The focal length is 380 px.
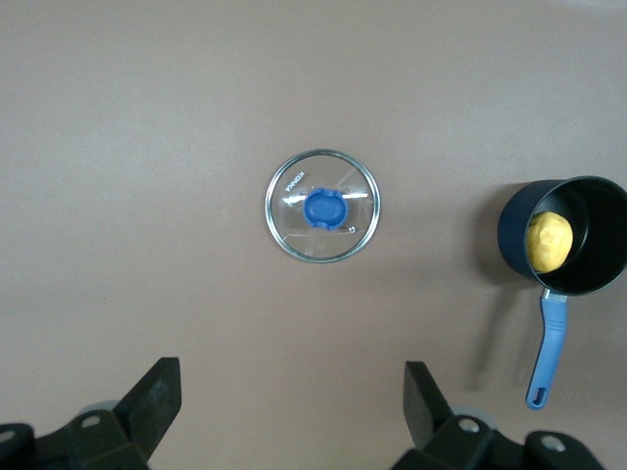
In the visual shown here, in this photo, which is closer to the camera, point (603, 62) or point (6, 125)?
point (6, 125)

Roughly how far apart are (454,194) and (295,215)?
0.815 ft

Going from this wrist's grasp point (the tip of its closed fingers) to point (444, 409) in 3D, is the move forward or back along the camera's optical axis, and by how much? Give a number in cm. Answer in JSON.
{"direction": "back", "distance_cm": 4.8}

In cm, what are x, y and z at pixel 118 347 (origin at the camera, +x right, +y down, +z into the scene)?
(-31.1, 16.9, 59.1)

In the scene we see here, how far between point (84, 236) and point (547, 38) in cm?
75.1

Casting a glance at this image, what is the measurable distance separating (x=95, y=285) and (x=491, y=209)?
0.624m

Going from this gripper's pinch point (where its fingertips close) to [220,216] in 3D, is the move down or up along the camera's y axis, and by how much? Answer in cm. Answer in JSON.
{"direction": "up", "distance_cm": 9.6}

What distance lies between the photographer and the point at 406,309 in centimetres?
61.3

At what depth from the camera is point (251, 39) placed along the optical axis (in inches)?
21.13

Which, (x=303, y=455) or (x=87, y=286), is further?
(x=303, y=455)

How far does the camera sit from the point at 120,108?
53.8 cm

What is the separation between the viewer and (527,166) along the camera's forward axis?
0.590 metres

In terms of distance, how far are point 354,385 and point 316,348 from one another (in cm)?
9.1

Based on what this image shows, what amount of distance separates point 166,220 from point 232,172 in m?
0.123

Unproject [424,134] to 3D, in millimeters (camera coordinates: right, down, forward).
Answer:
(163, -158, 572)

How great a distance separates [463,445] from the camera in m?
0.098

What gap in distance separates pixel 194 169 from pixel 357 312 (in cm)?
33.3

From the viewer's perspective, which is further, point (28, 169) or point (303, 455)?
point (303, 455)

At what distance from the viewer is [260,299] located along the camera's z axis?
59.5 centimetres

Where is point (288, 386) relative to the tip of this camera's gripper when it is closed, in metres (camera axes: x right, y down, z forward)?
(-0.036, 0.179, 0.455)

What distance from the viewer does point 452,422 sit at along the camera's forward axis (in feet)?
0.359

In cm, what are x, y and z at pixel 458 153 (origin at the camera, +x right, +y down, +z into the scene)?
(21.8, -13.2, 58.0)

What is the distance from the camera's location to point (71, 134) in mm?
539

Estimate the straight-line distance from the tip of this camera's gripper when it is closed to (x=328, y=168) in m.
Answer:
0.441

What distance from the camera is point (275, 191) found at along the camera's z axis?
571 millimetres
